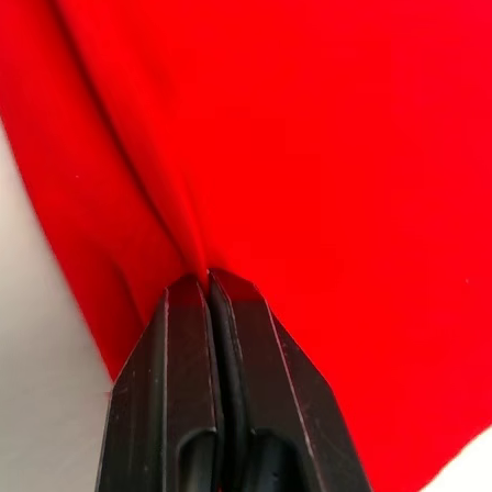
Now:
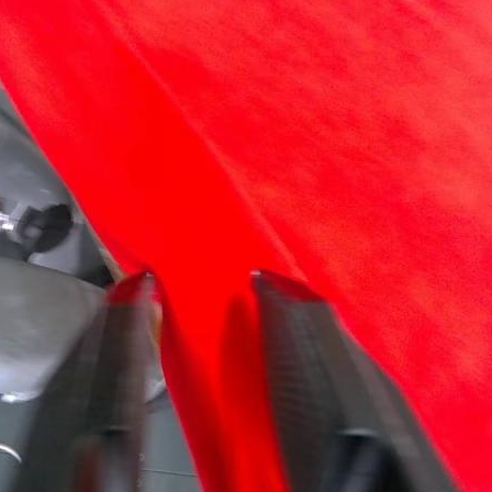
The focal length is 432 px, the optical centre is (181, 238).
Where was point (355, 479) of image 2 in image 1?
on the gripper
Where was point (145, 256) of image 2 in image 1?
moved
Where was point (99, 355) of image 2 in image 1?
on the gripper
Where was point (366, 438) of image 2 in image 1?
on the gripper
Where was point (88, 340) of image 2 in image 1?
on the gripper
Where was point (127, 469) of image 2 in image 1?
on the gripper
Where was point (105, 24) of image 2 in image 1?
out of view
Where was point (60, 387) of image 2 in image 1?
on the gripper
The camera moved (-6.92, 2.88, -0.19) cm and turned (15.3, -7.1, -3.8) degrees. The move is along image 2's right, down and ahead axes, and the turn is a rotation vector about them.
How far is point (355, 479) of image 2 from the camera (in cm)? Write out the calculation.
In image 1: it moves with the camera, so can't triangulate
Depth by eye ≈ 6.2 cm
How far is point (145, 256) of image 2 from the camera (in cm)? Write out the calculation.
In image 1: it moved, so can't triangulate
Depth by eye ≈ 10.9 cm
